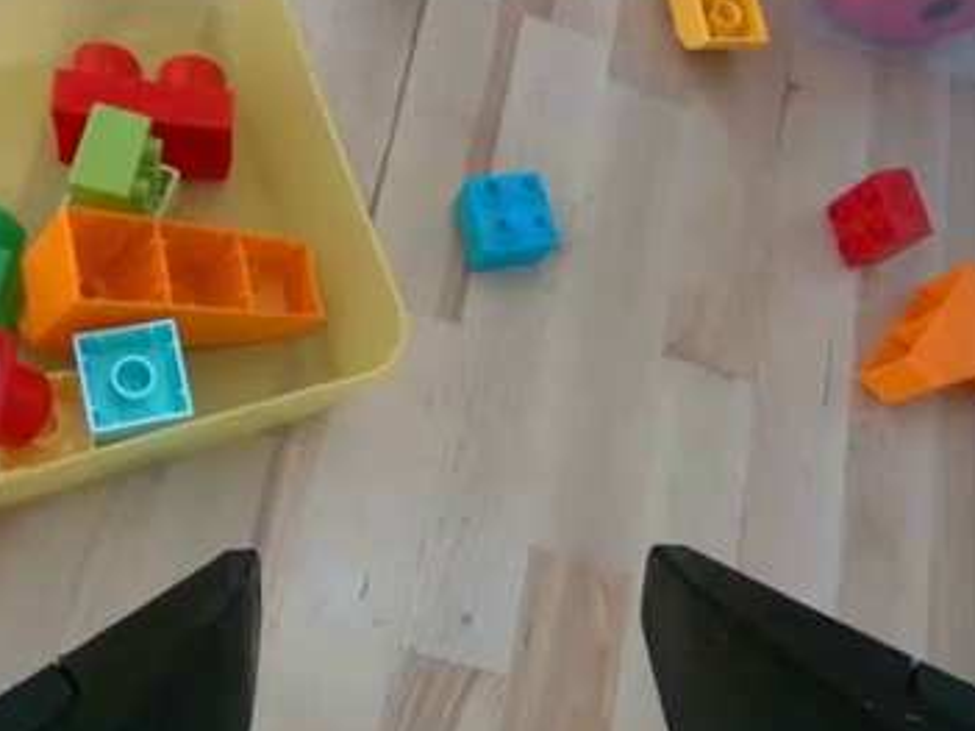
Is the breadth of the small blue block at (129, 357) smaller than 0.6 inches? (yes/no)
no
